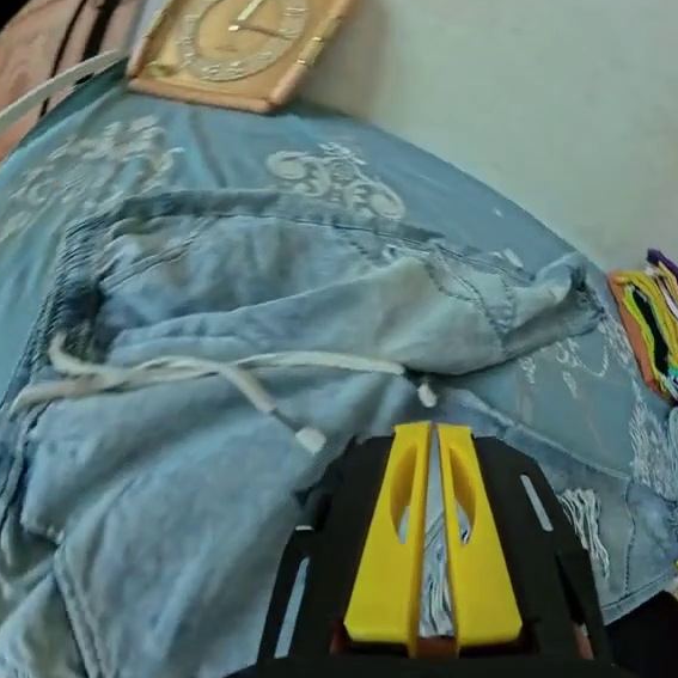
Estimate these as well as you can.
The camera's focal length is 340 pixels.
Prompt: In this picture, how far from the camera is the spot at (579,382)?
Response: 50.3 centimeters

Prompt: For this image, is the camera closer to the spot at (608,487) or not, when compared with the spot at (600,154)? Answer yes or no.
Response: yes

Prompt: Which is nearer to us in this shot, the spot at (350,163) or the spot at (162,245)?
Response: the spot at (162,245)

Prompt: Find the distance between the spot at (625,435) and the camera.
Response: 47.5 centimeters

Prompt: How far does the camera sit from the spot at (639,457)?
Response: 45.6 centimeters

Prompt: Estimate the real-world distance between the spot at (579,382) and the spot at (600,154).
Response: 67.1 centimeters

